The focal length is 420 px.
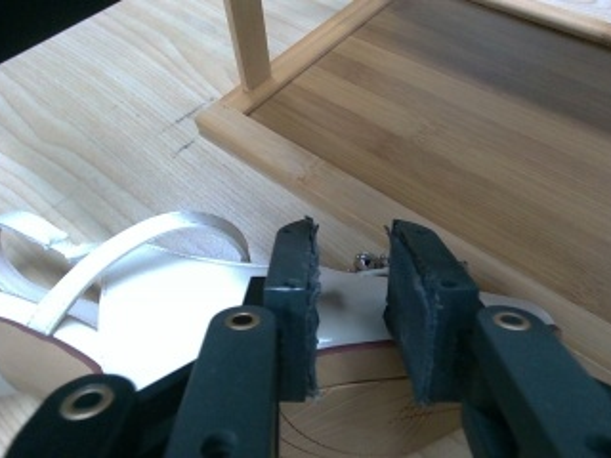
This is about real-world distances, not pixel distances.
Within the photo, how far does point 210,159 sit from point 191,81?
0.072 meters

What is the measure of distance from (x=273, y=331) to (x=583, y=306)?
0.156m

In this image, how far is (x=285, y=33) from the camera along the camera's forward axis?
0.959 feet

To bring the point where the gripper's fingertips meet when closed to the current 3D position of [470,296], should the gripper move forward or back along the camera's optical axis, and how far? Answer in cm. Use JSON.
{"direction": "back", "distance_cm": 3.8}

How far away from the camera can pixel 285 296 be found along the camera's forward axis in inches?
3.04

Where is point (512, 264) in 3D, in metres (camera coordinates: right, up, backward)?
(0.091, -0.016, -0.179)

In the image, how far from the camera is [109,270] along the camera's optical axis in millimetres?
124

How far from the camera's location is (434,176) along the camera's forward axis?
0.683 feet

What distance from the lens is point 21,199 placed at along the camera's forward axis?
22.5cm

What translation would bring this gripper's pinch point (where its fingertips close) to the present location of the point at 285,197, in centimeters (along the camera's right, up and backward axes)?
(-2.2, 2.3, -10.2)

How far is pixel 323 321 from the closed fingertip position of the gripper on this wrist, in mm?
22

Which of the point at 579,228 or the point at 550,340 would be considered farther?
the point at 579,228

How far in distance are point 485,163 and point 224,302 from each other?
0.530 feet

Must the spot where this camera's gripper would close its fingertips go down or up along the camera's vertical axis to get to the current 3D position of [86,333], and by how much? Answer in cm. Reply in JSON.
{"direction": "down", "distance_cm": 2.1}

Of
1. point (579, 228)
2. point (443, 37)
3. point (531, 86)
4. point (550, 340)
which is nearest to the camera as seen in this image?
point (550, 340)

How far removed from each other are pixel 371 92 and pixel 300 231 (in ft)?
0.556

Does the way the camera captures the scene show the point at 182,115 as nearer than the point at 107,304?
No

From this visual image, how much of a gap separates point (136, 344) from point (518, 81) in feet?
0.814

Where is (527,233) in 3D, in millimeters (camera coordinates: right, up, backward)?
(102, -2, -187)

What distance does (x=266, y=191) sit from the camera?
21.7 cm

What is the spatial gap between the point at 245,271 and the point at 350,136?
0.423ft

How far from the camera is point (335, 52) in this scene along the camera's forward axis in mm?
268

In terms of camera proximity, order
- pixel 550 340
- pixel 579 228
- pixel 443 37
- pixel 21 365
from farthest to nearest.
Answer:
pixel 443 37
pixel 579 228
pixel 21 365
pixel 550 340

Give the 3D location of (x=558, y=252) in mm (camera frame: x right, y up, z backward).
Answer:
(113, -11, -181)

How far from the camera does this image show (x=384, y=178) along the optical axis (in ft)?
0.689

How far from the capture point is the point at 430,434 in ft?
0.385

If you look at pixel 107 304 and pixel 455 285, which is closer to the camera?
pixel 455 285
